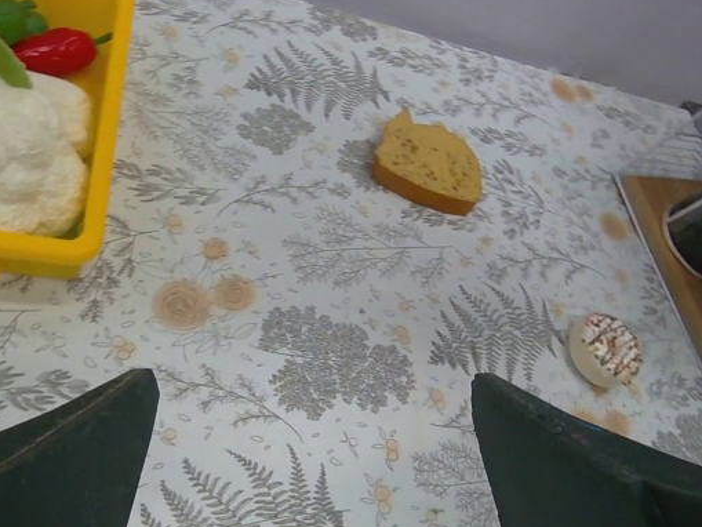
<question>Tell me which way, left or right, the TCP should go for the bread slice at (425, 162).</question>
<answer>right</answer>
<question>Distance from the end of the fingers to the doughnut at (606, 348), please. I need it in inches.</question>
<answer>16.7 inches</answer>
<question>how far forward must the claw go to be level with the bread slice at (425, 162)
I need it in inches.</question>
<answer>13.9 inches</answer>
